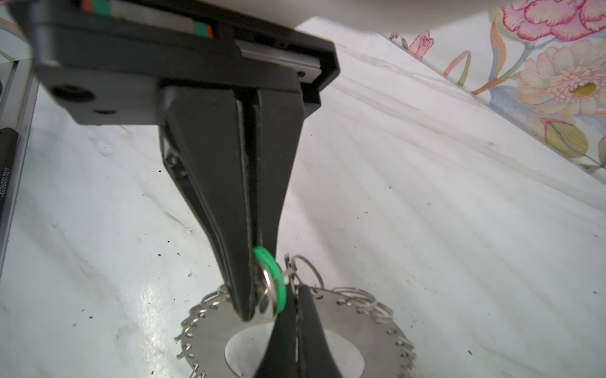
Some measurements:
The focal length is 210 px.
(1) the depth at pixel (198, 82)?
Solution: Pixel (198, 82) sits about 2.4 in away.
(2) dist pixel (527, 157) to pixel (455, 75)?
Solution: approx 8.8 in
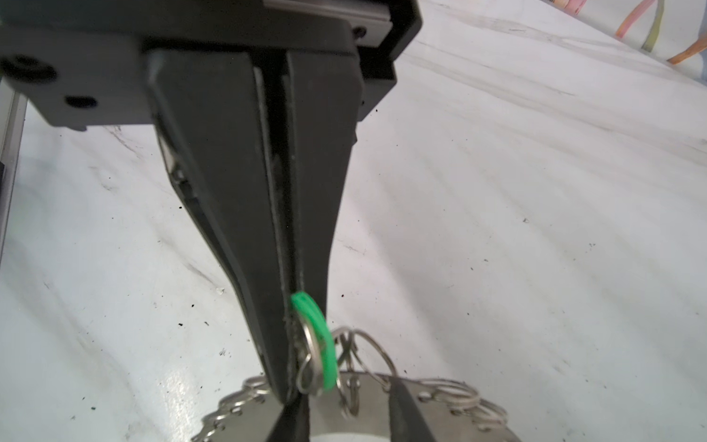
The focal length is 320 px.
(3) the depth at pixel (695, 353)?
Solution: Pixel (695, 353) sits about 8.2 in away.
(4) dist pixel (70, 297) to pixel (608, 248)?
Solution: approx 17.0 in
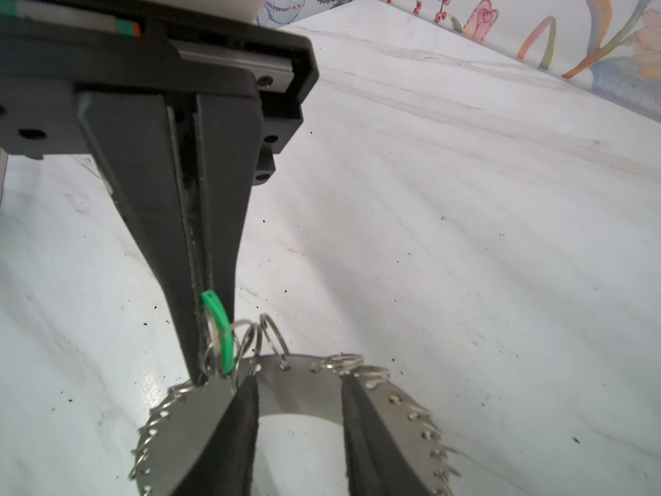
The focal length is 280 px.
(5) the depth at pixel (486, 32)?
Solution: Pixel (486, 32) sits about 19.0 in away.
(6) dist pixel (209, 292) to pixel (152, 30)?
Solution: approx 2.7 in
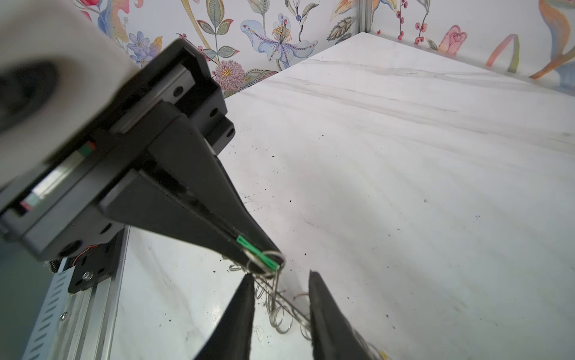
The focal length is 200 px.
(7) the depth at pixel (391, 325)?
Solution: Pixel (391, 325) sits about 7.5 in away.
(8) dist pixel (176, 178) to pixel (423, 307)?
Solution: approx 9.6 in
